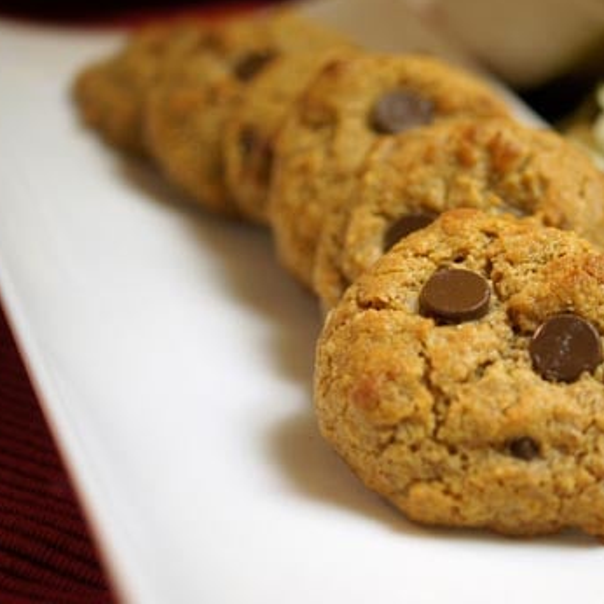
Question: Give me the range from the camera to the surface at [191, 247].
Answer: approximately 0.362 metres

Question: Camera distance of the cookie at [503, 377]?
Answer: approximately 0.269 metres

Question: Quick one: depth of the chocolate chip at [564, 348]?
Answer: approximately 0.272 metres

Question: For this image, determine the depth of the surface at [82, 191].
Answer: approximately 0.376 metres

Question: How far back from the lens is the surface at [344, 475]?
Answer: approximately 0.284 metres

Question: How far do you reckon the cookie at [503, 377] is from the chocolate chip at [564, 348]?
Answer: approximately 0.012 metres

Question: What's the straight distance from the surface at [82, 191] over to the surface at [191, 247]?
Answer: approximately 0.034 metres

